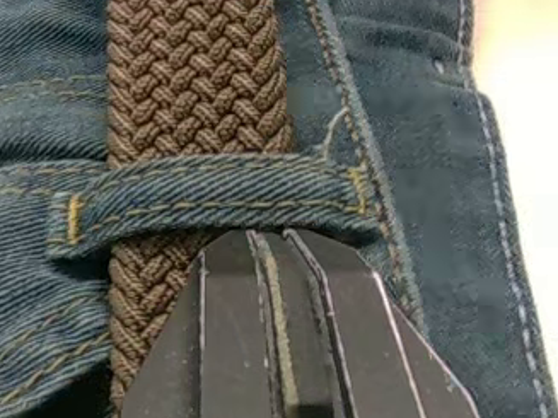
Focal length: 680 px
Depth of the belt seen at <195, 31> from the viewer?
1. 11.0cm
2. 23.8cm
1.
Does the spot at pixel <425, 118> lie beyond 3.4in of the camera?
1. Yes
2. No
1.
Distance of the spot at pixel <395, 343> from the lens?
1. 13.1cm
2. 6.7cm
2.
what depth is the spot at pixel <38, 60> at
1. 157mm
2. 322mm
1.
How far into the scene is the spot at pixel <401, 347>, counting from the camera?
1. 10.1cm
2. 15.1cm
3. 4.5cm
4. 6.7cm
4.
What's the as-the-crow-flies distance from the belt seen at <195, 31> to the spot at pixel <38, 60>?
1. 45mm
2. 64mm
2.
